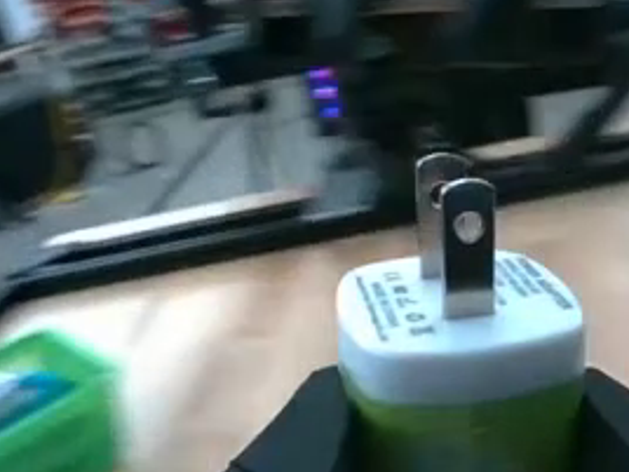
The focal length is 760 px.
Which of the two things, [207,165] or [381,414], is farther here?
[207,165]

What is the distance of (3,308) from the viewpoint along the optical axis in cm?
69.9

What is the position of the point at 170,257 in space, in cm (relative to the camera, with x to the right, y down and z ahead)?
(-12.7, 1.9, 69.8)

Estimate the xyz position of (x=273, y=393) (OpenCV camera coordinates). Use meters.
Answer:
(-0.024, 0.095, 0.462)

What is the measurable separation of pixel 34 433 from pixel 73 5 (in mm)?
5397

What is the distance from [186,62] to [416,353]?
40.27 inches

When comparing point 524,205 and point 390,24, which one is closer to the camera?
point 390,24

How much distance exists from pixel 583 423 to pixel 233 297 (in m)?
0.531

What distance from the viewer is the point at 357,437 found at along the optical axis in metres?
0.089

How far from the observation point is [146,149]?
5092 mm

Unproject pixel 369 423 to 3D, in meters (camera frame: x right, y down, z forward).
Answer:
(0.006, 0.022, 0.086)

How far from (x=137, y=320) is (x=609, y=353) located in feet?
1.209

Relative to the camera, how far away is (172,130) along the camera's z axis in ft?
17.575

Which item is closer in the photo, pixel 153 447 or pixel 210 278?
pixel 153 447

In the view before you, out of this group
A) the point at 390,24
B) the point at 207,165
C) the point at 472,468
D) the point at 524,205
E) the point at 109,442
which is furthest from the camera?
the point at 207,165

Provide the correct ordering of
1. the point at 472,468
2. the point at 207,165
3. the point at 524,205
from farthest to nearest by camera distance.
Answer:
1. the point at 207,165
2. the point at 524,205
3. the point at 472,468

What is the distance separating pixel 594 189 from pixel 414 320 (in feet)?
1.889

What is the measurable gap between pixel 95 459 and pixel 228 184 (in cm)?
357.7

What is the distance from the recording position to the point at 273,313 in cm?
56.4

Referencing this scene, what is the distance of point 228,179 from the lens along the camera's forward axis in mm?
4065

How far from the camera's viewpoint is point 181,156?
187.45 inches

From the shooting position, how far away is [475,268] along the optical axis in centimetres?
8.6

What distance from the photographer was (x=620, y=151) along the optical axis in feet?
2.085
